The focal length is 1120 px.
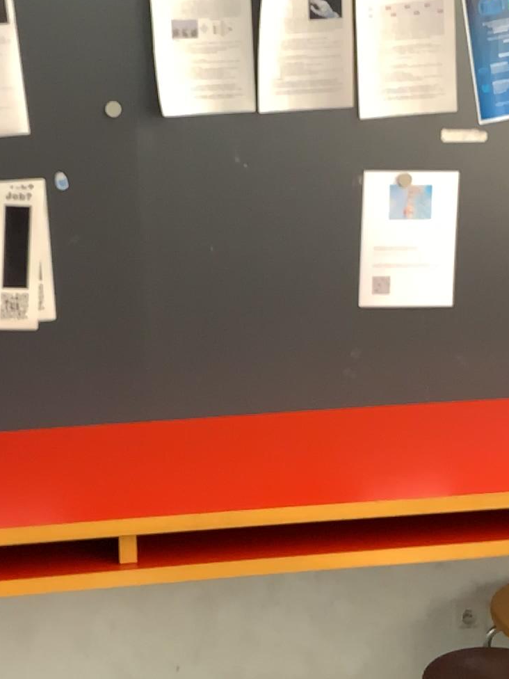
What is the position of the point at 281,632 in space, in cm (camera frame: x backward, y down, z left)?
(-268, 67, -6)

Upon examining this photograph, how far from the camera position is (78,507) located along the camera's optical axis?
2.02 metres

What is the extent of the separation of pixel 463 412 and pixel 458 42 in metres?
0.79

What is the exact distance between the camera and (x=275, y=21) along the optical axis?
2275 millimetres

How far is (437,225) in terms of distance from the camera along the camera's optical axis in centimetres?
245

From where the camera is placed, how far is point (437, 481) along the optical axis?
2.13 metres

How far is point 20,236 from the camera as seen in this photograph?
2.30 metres

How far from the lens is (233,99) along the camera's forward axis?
2306 millimetres

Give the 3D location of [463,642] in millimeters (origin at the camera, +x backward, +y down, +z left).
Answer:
(-2739, 709, -491)

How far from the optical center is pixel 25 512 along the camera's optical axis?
6.55 ft

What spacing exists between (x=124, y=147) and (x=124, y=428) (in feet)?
1.92

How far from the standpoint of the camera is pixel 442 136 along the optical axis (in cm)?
240

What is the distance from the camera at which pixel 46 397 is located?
7.81ft

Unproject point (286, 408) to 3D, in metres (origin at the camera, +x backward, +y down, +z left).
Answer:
(-2.47, 0.15, -0.07)

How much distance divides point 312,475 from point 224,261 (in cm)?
51
